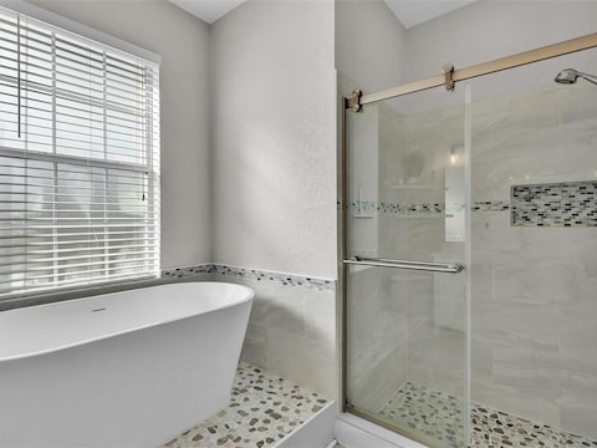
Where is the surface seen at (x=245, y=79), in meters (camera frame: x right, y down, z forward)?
(-0.39, -1.06, 2.49)

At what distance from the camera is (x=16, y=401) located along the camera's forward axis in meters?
1.13

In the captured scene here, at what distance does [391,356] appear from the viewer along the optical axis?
207cm

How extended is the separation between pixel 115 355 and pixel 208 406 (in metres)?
0.66

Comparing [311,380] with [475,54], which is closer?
[311,380]

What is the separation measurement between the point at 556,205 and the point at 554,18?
118 cm

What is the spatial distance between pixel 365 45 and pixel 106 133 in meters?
1.81

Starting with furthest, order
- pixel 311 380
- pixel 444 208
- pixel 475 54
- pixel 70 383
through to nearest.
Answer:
pixel 475 54 → pixel 311 380 → pixel 444 208 → pixel 70 383

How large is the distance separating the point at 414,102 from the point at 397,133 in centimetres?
18

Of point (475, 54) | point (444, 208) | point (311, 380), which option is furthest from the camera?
point (475, 54)

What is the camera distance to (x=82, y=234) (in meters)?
2.00

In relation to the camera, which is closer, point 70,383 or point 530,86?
point 70,383

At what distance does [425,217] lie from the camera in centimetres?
183

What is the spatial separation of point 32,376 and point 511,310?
2.49 m

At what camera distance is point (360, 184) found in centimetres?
209

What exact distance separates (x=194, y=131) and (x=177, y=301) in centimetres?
129

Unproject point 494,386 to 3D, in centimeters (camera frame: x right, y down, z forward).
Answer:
(124, 103, 228)

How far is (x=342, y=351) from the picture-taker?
210 centimetres

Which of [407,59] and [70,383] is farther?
[407,59]

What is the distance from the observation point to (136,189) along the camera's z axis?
90.1 inches

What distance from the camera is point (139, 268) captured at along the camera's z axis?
2308mm

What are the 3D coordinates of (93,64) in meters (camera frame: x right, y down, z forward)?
(-1.28, -1.00, 2.06)

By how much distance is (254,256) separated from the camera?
2.46 metres
